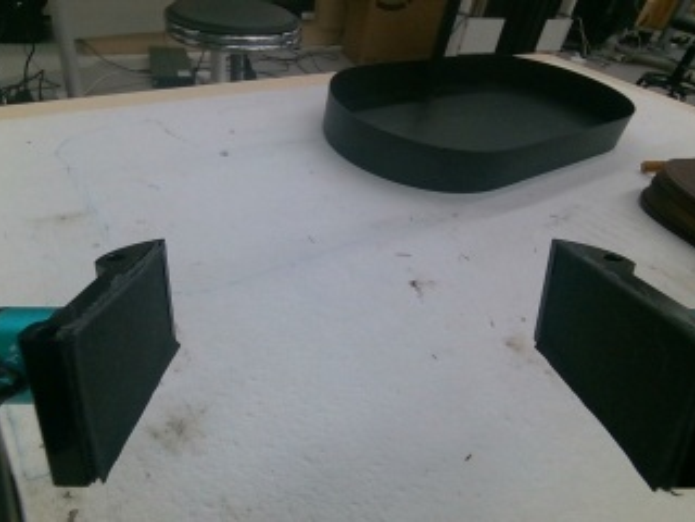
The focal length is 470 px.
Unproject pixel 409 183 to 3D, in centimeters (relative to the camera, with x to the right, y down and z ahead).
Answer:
(3.9, -4.9, 30.6)

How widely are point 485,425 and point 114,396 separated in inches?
5.53

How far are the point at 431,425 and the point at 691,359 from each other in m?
0.115

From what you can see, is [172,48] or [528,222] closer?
[528,222]

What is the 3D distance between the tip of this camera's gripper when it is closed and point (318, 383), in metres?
0.075

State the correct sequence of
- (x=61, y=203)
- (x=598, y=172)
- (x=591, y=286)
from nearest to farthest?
(x=591, y=286) < (x=61, y=203) < (x=598, y=172)

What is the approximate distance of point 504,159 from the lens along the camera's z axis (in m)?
0.308

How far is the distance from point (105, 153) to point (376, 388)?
0.221 m

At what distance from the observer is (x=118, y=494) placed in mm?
134

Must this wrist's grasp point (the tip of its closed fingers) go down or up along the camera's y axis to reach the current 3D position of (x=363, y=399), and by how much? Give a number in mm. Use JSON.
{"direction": "down", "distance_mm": 44}

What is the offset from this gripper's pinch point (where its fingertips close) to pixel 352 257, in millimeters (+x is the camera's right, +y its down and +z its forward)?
(1, -9, 127)

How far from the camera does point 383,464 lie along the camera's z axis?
15.7cm

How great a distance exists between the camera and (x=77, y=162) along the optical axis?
0.268 m

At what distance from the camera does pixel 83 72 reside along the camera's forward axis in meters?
1.904

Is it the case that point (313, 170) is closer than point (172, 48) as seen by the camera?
Yes

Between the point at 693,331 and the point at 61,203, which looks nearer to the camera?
the point at 693,331

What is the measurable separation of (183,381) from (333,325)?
6.6 cm

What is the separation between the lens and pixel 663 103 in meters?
0.555

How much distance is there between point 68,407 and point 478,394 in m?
0.156

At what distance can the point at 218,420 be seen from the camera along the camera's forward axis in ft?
0.519

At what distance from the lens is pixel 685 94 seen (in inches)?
111.97

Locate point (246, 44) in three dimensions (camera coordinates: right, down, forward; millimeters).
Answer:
(-217, -463, 994)

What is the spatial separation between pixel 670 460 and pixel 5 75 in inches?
90.12

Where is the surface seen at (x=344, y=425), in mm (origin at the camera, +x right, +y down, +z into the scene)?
(-1, 58, 166)

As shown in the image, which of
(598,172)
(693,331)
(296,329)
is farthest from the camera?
(598,172)

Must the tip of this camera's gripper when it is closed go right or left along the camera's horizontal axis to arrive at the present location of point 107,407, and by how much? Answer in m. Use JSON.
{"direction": "left", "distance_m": 0.039}

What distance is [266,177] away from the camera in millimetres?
288
